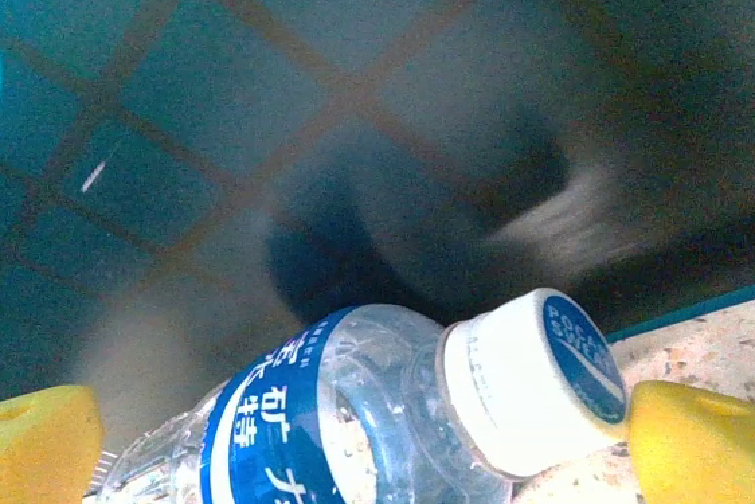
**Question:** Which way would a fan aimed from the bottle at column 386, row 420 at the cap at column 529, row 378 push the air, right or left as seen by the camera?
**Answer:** right

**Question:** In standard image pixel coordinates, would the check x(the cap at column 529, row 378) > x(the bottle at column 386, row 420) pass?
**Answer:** yes

